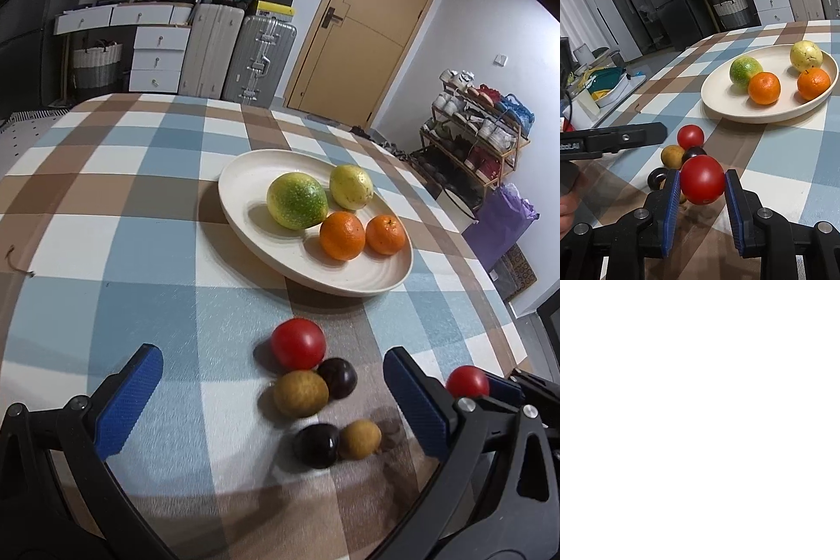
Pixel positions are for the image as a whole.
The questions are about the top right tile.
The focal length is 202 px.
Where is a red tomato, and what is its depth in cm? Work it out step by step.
Pixel: (690, 136)
Edge pixels: (677, 140), (703, 132)
Size in pixels = sqrt((703 - 677)^2 + (140 - 132)^2) = 27 px
Actual size: about 3.1 cm
Depth = focal length * actual size / size in pixels = 202 * 3.1 / 27 = 23.2 cm
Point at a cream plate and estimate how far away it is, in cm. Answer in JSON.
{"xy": [718, 93], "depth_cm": 30.4}
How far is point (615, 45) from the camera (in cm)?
322.1
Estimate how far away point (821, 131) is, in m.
0.181
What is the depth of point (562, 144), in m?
0.123
